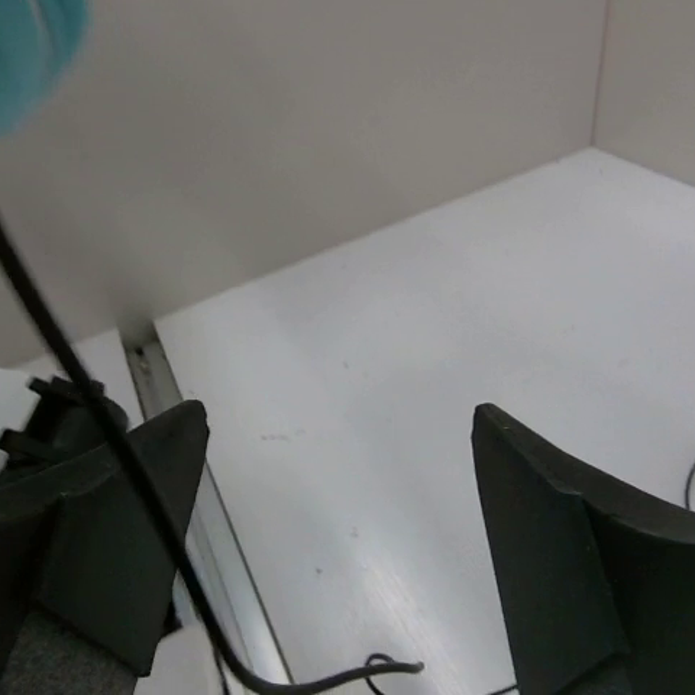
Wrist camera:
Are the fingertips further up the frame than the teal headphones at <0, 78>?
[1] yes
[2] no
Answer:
2
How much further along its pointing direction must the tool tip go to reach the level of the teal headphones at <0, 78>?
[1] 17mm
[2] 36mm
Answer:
2
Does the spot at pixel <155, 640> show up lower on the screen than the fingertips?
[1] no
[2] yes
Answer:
2
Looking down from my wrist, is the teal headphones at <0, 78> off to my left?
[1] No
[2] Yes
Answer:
2
